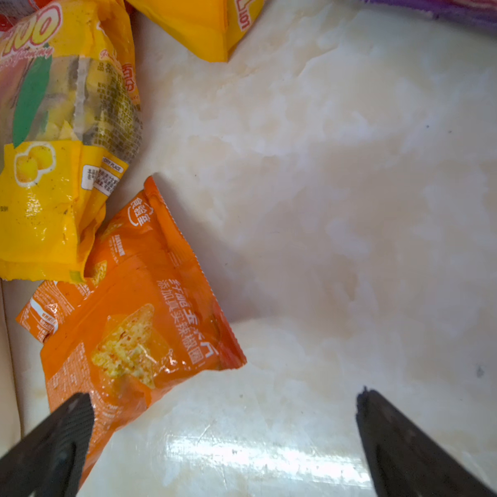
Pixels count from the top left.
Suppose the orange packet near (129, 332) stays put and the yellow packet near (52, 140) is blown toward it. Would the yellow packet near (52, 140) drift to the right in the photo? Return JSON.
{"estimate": "yes"}

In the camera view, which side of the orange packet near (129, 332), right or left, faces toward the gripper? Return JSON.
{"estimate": "right"}

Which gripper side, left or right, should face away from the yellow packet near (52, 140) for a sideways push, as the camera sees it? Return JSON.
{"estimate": "right"}

